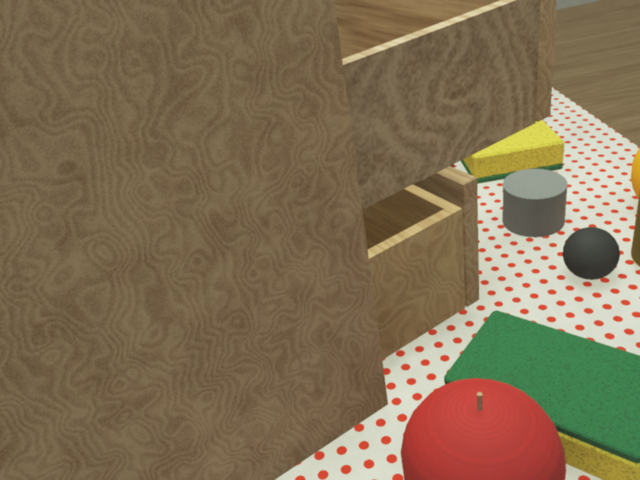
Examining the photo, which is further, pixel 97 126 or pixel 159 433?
pixel 159 433

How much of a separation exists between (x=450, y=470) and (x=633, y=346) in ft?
0.654

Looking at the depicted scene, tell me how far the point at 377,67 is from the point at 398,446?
22.1 centimetres

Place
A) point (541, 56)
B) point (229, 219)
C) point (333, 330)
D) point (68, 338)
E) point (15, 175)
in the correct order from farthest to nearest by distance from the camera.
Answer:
point (541, 56)
point (333, 330)
point (229, 219)
point (68, 338)
point (15, 175)

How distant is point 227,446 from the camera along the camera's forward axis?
33.9 centimetres

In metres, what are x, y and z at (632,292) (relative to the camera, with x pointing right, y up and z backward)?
(0.229, -0.038, -0.460)

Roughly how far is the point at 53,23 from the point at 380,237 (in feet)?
1.063

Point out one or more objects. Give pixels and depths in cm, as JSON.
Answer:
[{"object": "cylinder", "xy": [534, 202], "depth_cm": 51.6}, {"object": "ball", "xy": [591, 253], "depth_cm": 45.4}, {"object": "sponge", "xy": [518, 154], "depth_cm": 60.7}]

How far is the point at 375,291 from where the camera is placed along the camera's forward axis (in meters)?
0.391

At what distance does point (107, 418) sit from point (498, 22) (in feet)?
0.970

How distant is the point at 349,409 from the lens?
386 mm

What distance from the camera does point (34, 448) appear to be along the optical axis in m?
0.273

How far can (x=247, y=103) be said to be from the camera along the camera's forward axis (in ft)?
0.871

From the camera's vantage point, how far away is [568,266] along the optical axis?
1.549 feet

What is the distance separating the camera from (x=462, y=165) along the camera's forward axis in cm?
65.9

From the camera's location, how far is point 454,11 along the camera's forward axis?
16.65 inches

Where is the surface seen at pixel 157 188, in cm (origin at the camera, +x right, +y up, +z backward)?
(-6.7, 2.1, -25.7)

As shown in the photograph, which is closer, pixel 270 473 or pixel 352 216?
pixel 352 216
